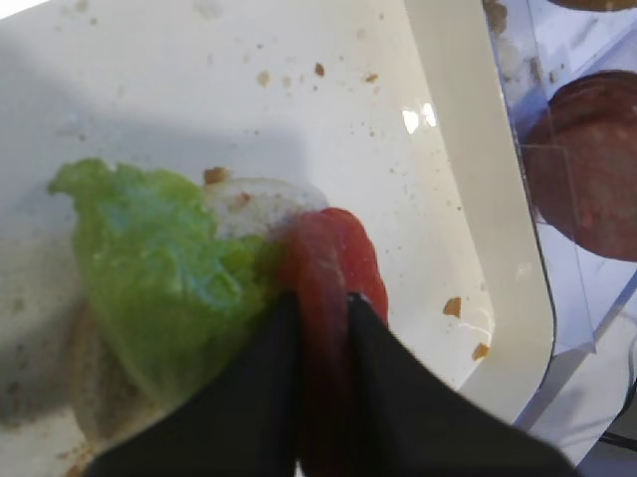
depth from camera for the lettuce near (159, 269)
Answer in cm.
10.3 cm, roughly.
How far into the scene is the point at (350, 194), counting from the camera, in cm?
Approximately 16.5 cm.
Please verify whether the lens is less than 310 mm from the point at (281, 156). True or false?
true
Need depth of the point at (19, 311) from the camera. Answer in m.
Looks like 0.110 m.
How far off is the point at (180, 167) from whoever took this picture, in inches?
Around 5.0 in.
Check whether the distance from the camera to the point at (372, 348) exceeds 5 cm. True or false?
true
